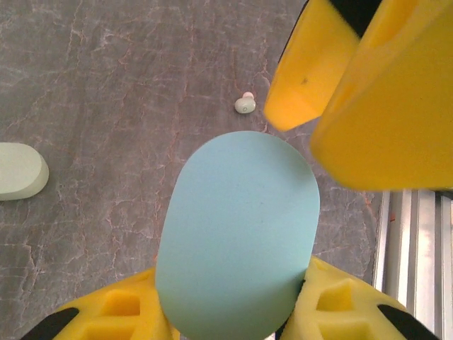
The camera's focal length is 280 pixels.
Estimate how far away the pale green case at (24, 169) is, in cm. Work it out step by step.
True size ≈ 4.1 cm
Edge pixels: (24, 144), (24, 198)
Apparent size = 198 - 144 = 54 px
Distance from the camera = focal length * true size / apparent size = 280 * 4.1 / 54 = 21.3 cm
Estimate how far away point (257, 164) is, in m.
0.07
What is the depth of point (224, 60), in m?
0.31
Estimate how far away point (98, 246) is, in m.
0.22
